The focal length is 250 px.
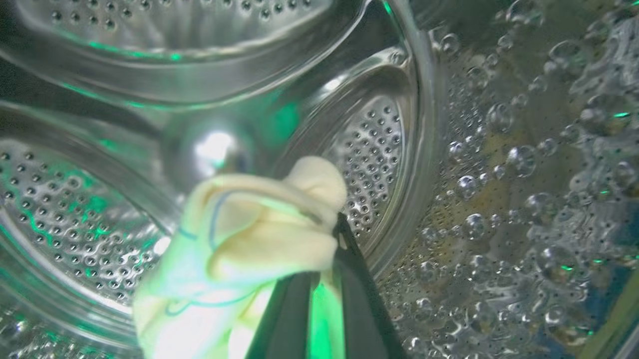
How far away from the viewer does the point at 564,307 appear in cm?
15.4

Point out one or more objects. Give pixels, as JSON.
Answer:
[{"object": "pale yellow garment", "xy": [249, 244]}]
